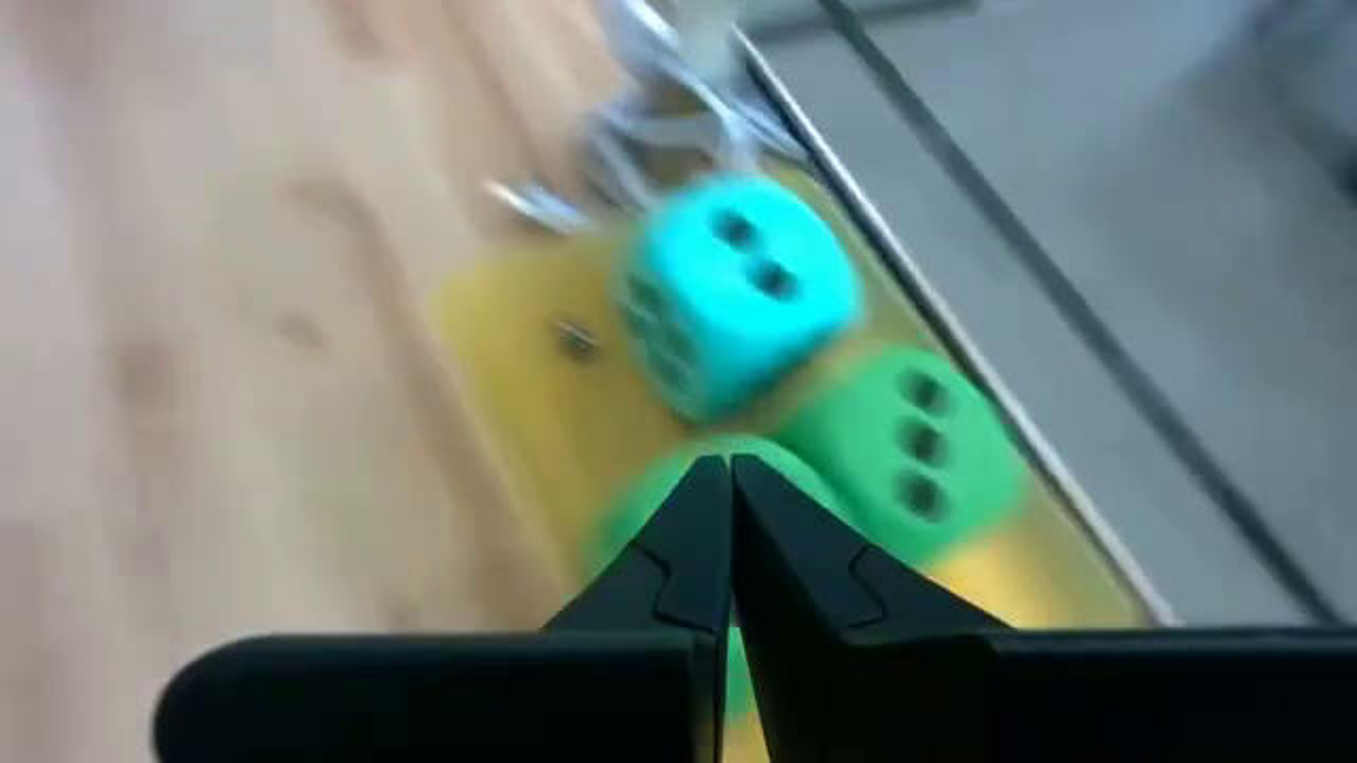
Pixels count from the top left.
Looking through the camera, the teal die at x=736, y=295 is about 271 mm away.
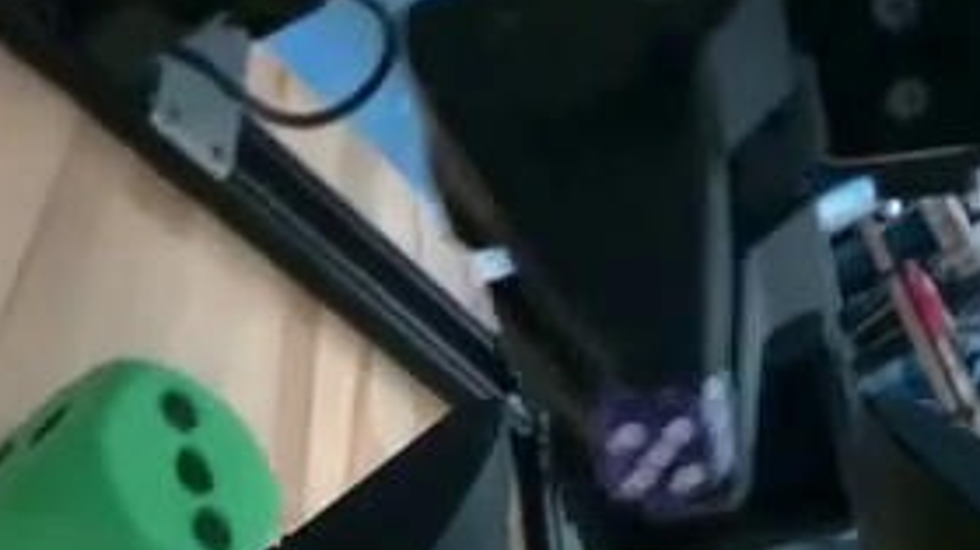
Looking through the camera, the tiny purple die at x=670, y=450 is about 131 mm away.
